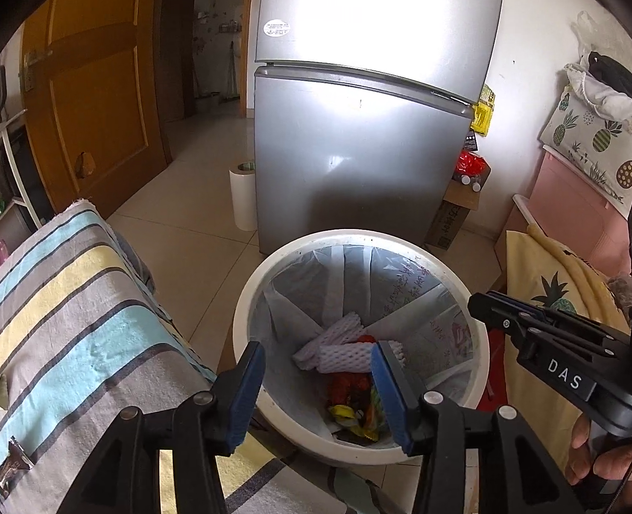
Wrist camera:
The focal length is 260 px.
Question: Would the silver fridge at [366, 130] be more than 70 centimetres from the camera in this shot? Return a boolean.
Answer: false

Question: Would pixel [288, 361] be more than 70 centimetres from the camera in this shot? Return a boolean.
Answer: false

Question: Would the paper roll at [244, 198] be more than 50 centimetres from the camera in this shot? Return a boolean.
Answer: true

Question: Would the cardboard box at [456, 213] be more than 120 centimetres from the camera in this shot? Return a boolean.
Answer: false

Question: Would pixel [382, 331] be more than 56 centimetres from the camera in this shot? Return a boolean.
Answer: false

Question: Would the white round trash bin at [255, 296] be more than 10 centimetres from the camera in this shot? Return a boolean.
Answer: true

